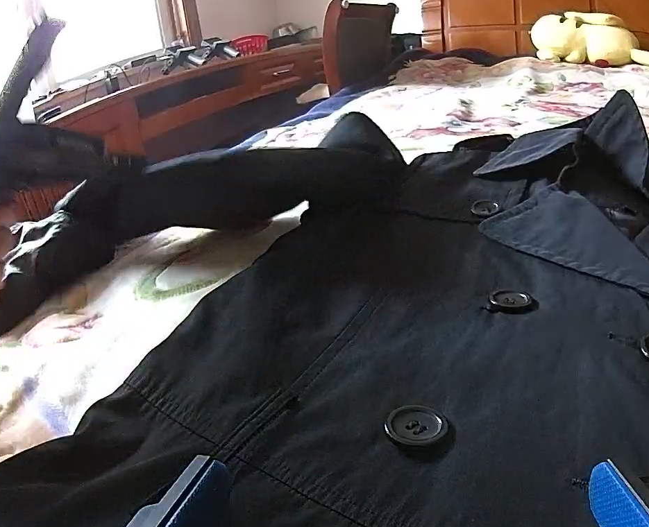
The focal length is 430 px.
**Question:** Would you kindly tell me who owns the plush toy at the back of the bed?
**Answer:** I'm afraid the photo can't show who owns the plush toy.

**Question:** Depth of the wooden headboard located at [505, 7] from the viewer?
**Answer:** 1.48 m.

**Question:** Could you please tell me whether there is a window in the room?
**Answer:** Yes, there is.

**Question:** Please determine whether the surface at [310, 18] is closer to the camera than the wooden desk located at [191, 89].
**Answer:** No.

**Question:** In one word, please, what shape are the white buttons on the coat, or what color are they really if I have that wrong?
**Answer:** Black

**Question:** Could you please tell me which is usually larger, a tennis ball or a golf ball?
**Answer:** A tennis ball.

